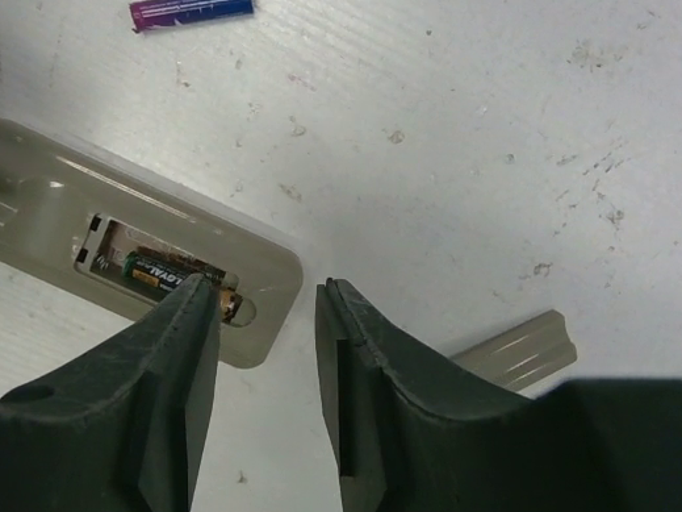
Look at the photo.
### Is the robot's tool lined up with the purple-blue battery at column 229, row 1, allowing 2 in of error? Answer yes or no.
Yes.

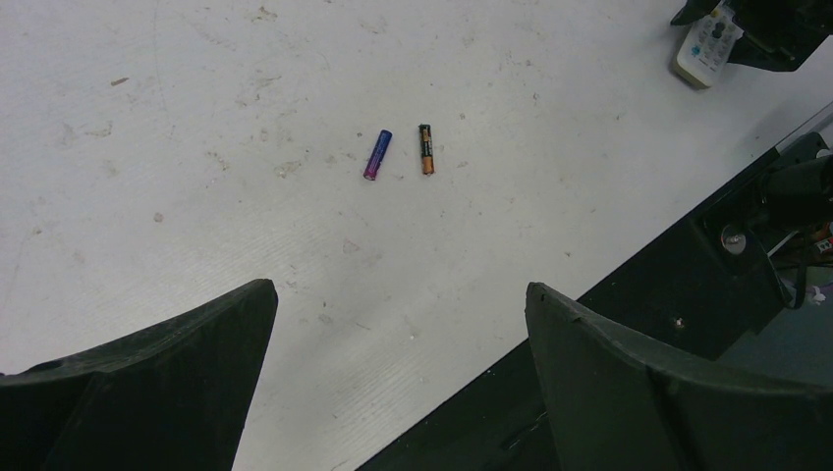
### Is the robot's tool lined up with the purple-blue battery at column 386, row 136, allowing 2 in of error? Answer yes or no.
No.

